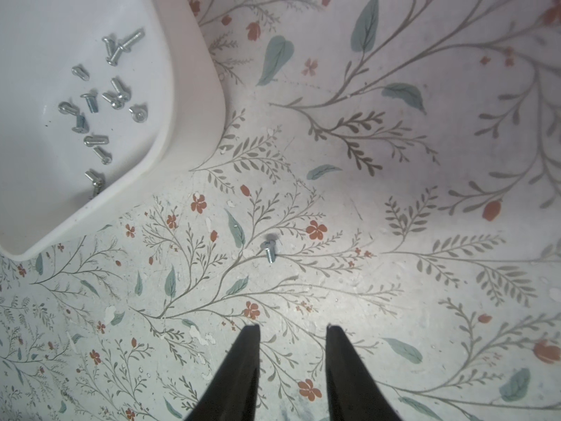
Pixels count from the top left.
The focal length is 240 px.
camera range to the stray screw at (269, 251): 18 cm
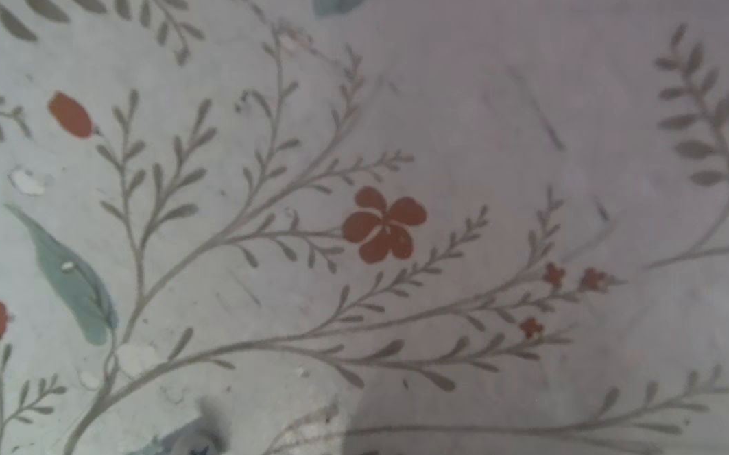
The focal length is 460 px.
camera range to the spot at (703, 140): 7 cm
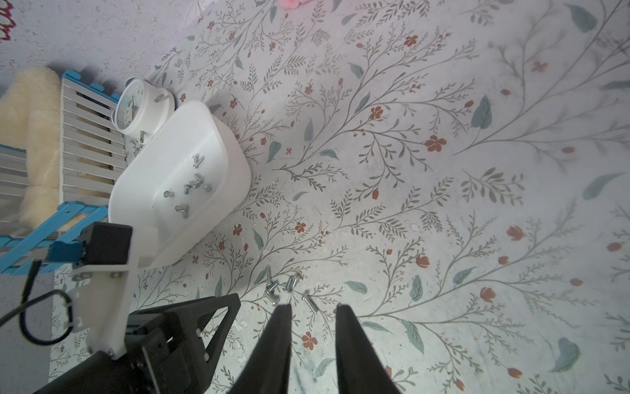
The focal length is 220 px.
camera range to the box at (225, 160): 27 cm
